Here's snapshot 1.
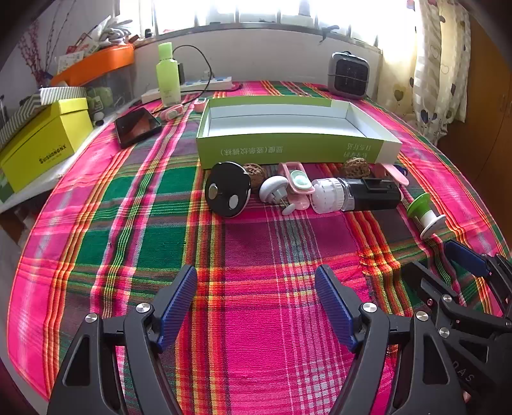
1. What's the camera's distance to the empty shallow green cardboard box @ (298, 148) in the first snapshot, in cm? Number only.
19.9
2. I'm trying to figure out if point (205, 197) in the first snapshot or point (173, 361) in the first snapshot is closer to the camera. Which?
point (173, 361) in the first snapshot
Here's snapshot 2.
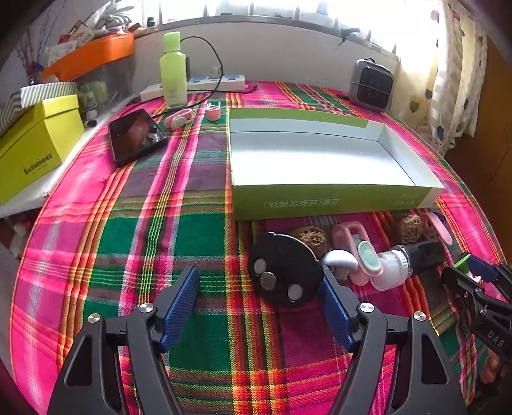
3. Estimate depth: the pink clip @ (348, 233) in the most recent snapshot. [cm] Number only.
12.2
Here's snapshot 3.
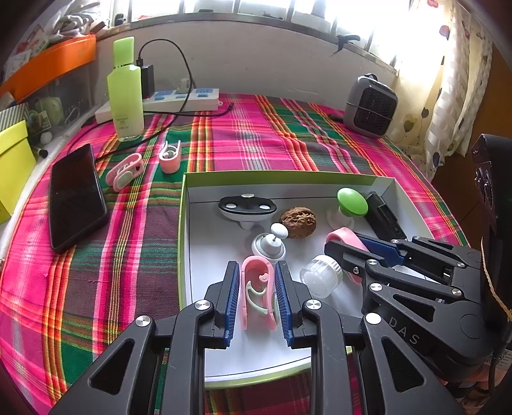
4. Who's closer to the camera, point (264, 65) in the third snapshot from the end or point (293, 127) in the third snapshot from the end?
point (293, 127) in the third snapshot from the end
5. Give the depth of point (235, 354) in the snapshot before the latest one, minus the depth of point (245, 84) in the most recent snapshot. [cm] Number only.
-35.0
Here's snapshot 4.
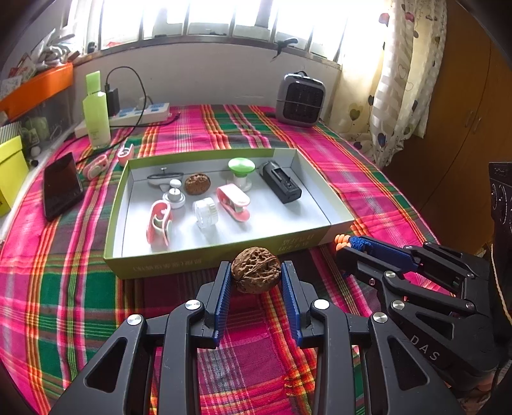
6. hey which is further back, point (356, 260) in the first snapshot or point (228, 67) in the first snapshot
point (228, 67) in the first snapshot
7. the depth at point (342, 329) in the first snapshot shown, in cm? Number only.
6.9
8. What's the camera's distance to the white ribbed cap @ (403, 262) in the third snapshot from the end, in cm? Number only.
10.2
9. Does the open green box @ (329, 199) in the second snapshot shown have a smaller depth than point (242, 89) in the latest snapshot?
Yes.
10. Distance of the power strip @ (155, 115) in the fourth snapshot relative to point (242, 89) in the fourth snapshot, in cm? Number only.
32.3
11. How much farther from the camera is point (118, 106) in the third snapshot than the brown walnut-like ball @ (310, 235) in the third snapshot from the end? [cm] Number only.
6.4
